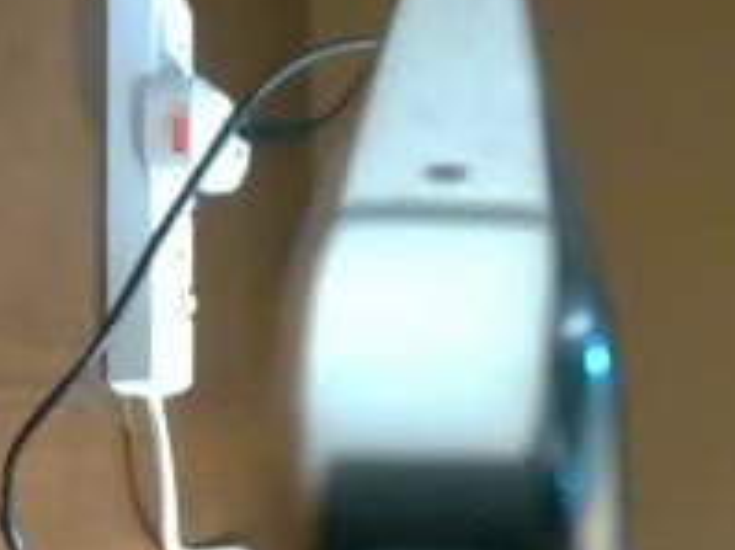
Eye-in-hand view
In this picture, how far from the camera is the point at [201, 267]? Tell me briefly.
Maybe 71.9 centimetres.
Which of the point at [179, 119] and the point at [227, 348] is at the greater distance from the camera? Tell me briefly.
It's the point at [227, 348].
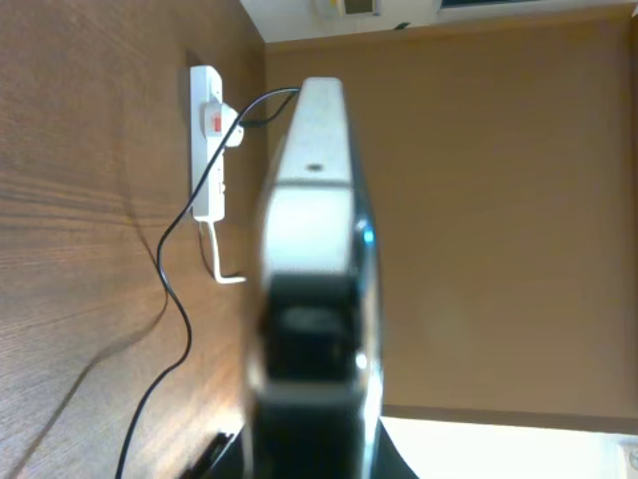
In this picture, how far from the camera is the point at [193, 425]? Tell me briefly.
Maybe 55.7 centimetres.
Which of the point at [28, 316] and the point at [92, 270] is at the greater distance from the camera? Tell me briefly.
It's the point at [92, 270].
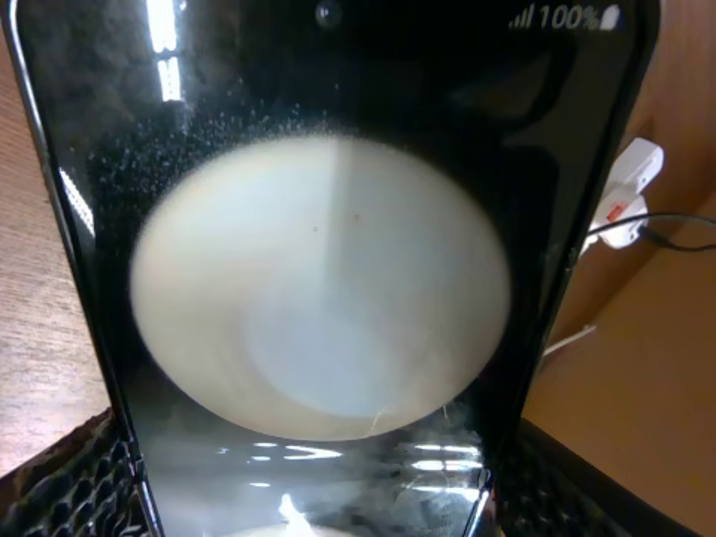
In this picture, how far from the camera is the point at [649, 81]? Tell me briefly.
Maybe 47.3 centimetres.
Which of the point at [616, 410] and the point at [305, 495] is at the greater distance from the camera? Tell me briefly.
It's the point at [616, 410].
